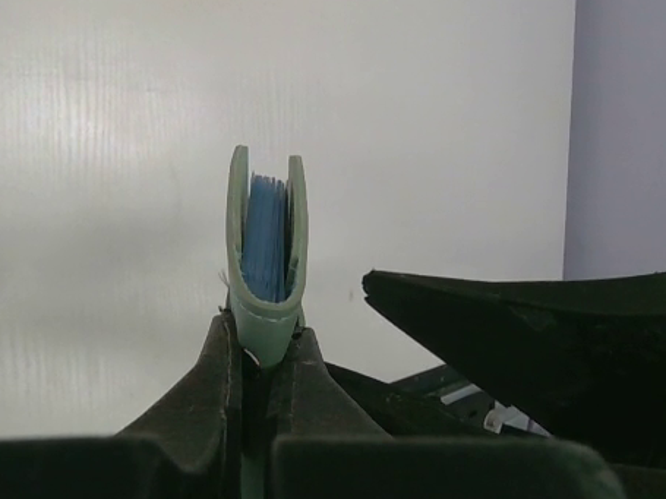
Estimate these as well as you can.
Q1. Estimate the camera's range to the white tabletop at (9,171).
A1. 284 millimetres

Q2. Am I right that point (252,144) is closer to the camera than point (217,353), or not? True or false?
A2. false

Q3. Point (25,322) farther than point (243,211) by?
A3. 154 millimetres

